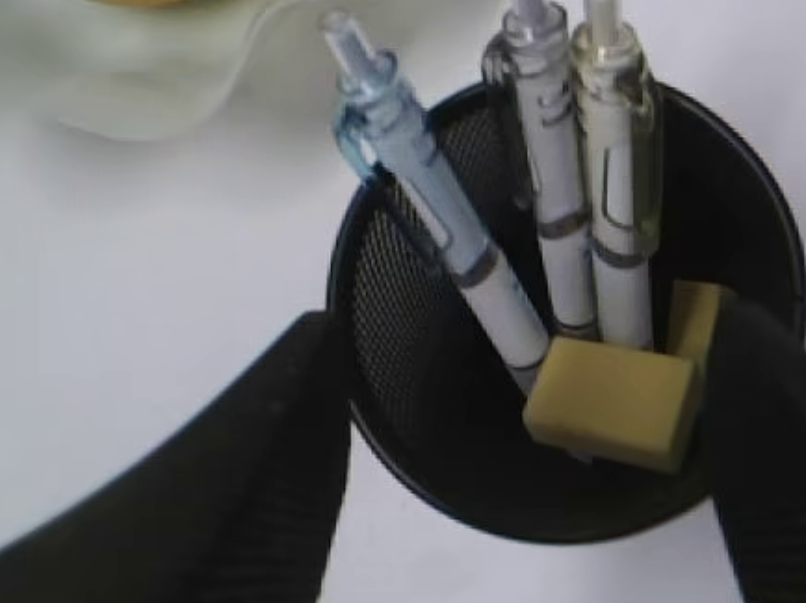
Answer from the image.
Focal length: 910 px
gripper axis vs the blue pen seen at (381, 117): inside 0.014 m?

no

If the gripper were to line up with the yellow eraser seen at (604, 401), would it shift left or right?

right

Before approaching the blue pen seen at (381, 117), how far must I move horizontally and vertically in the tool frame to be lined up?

0.022 m left, 0.024 m up

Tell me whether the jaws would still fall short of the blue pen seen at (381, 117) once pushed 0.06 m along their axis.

no

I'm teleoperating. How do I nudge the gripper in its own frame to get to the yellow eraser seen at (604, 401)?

0.014 m right, 0.030 m down, 0.033 m forward

